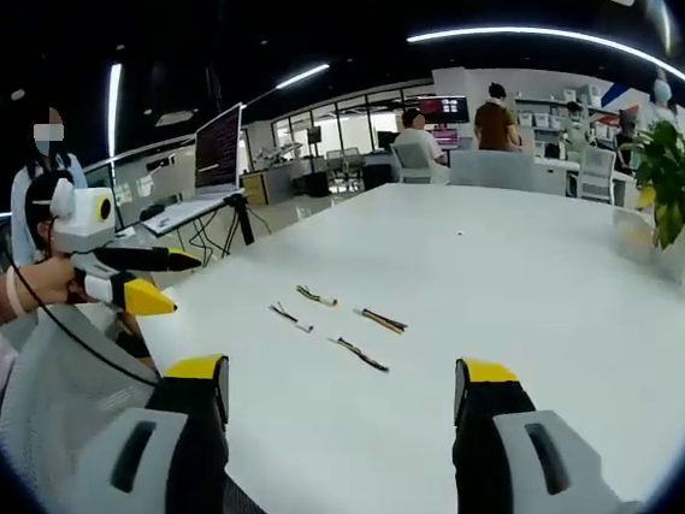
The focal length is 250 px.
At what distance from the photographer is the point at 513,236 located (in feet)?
1.618

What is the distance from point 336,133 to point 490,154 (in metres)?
5.343

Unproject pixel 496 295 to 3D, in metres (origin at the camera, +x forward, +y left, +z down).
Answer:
(0.327, -0.230, 0.059)

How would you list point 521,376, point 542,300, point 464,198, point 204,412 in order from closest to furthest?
point 204,412
point 521,376
point 542,300
point 464,198

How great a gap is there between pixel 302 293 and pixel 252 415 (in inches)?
9.22

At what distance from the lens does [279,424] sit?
20.1 cm

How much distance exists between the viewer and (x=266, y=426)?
0.198 meters

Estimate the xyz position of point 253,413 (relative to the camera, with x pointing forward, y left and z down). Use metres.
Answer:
(0.213, 0.089, 0.161)

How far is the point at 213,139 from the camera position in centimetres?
66.7

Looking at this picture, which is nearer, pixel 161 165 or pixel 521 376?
pixel 521 376

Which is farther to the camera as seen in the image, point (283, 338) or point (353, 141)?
point (353, 141)

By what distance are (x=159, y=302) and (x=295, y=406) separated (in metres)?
0.161

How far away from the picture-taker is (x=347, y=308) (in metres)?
0.364

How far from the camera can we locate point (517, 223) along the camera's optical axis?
564mm

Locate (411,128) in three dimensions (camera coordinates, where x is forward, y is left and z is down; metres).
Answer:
(2.396, -0.743, -1.369)

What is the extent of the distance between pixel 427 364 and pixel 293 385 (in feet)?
0.483

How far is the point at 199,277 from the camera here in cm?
53.4

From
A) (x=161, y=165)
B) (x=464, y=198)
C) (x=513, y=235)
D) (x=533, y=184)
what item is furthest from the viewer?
(x=161, y=165)

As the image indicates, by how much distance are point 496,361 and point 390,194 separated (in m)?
0.875

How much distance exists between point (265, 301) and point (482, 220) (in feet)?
1.881

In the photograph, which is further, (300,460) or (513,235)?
(513,235)

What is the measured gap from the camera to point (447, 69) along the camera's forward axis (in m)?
4.159

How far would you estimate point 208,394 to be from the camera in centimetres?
7.2
